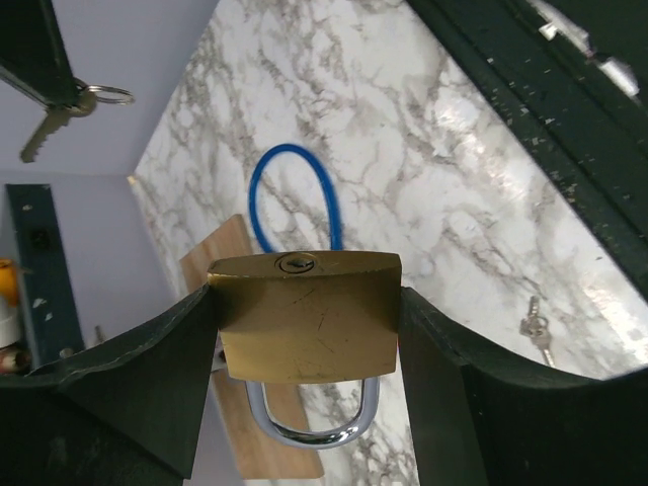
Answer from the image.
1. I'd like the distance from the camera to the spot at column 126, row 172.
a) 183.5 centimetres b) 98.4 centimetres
b
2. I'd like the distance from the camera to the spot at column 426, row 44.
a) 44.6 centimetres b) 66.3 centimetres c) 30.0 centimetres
a
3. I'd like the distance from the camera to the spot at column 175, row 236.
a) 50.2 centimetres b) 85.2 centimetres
b
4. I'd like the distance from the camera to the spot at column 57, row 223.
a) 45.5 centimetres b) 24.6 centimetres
a
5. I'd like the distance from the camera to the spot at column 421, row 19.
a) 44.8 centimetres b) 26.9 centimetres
a
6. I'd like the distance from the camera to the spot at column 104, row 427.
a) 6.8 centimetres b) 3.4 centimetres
a
